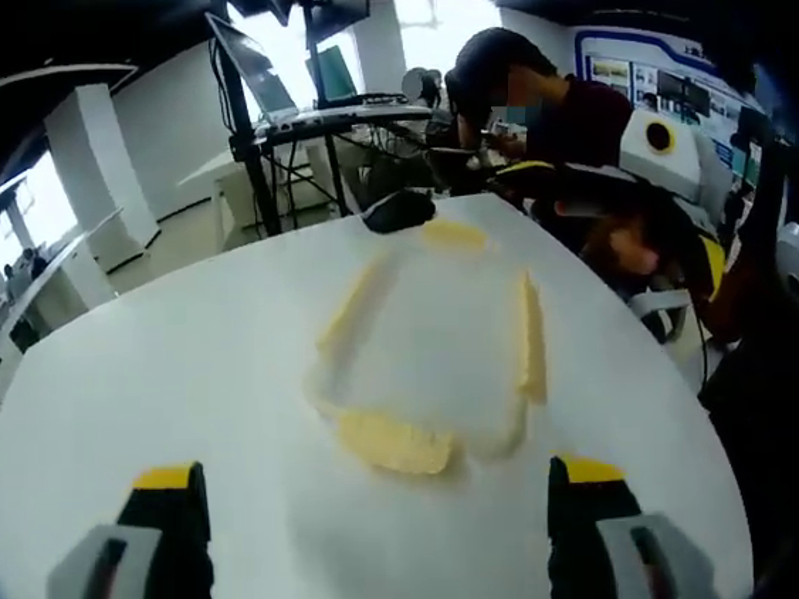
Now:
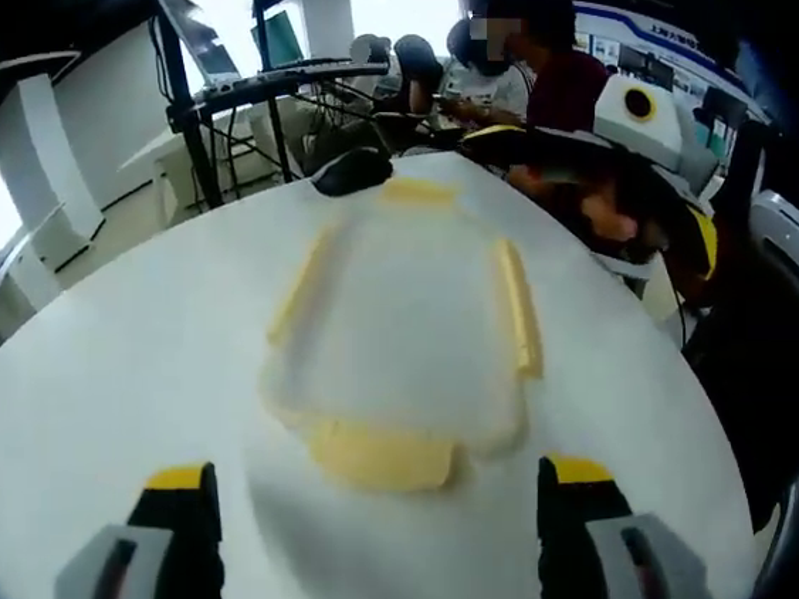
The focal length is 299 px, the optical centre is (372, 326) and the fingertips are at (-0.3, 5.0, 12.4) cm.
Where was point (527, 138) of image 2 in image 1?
[556, 174]
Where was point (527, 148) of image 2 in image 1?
[556, 184]
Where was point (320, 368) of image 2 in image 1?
[361, 373]
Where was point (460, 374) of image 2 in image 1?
[472, 386]
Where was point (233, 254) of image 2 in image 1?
[290, 278]
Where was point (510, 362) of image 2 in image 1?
[515, 380]
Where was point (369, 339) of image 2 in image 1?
[402, 353]
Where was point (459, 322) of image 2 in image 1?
[476, 345]
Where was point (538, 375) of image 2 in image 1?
[540, 394]
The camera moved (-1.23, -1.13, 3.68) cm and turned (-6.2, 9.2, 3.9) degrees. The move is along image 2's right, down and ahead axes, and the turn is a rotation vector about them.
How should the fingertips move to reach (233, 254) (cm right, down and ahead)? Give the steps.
Same point in image 1: (290, 278)
Lens distortion: too large to triangulate
Estimated depth ≈ 25.5 cm
Right of the camera ≈ -13.2 cm
Down from the camera ≈ -6.7 cm
Offset = (right, down, depth) − fingertips = (-13.2, -6.7, 25.5) − (-0.3, 5.0, 12.4) = (-12.9, -11.7, 13.1) cm
If I closed now, would that point be between the fingertips? no
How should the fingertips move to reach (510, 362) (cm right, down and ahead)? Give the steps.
Same point in image 1: (515, 380)
Lens distortion: too large to triangulate
Estimated depth ≈ 16.3 cm
Right of the camera ≈ 8.1 cm
Down from the camera ≈ 2.2 cm
Offset = (right, down, depth) − fingertips = (8.1, 2.2, 16.3) − (-0.3, 5.0, 12.4) = (8.4, -2.8, 3.9) cm
If I closed now, would that point be between the fingertips? no
